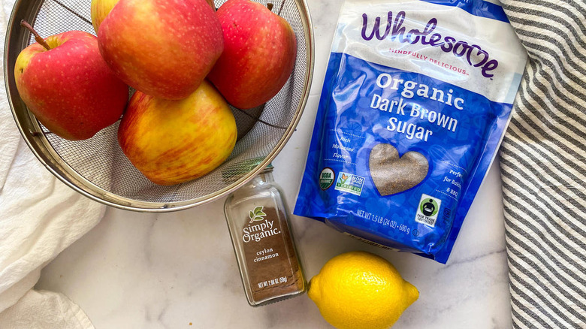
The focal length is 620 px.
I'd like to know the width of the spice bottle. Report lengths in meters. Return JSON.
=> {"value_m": 0.05}
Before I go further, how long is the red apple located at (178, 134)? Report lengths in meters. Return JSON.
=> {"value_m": 0.08}
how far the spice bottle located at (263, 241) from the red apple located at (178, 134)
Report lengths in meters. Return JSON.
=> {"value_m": 0.12}
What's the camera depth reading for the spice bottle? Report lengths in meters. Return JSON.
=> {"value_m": 0.49}
